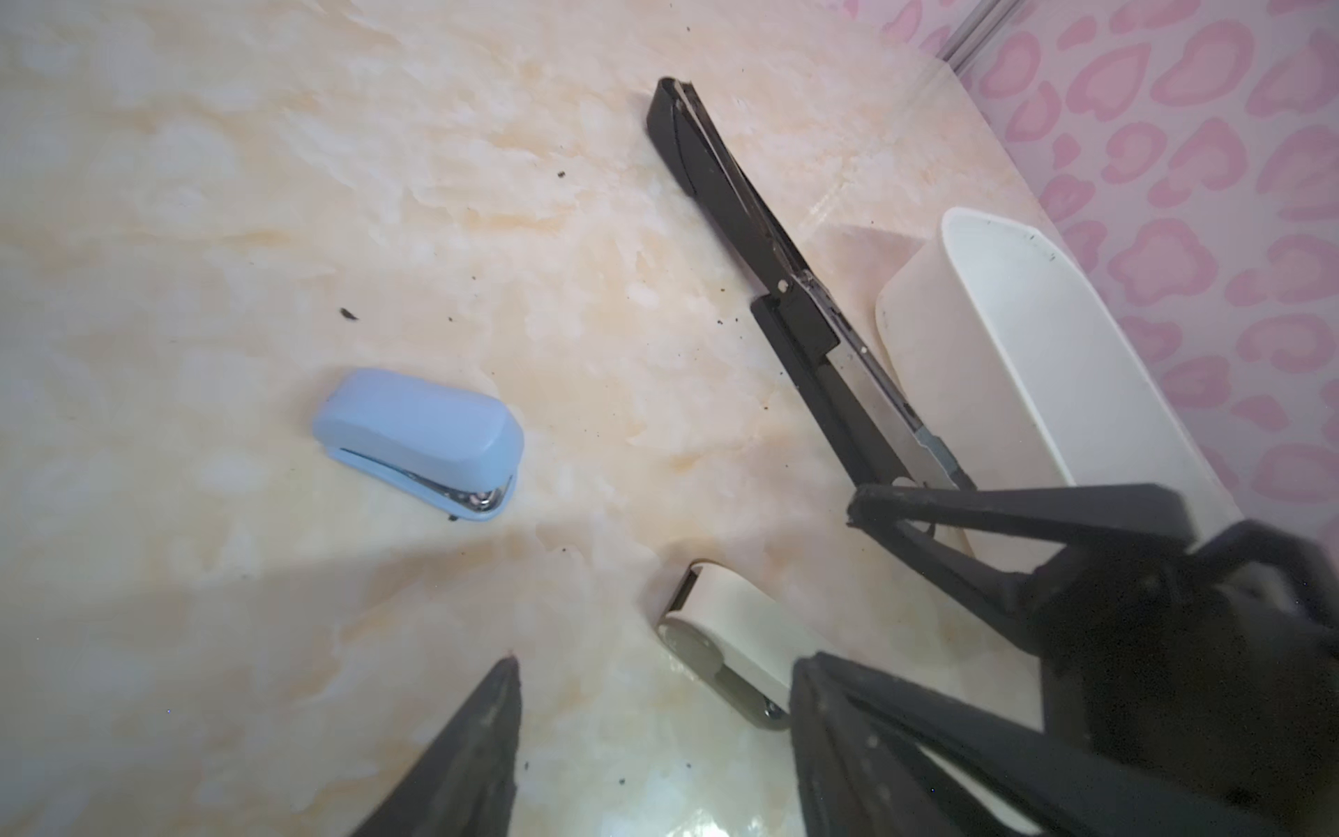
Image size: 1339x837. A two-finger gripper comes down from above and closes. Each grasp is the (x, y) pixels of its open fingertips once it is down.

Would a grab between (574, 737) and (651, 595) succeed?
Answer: No

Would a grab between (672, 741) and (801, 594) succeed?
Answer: Yes

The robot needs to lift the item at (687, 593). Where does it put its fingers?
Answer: [[621, 608], [806, 672]]

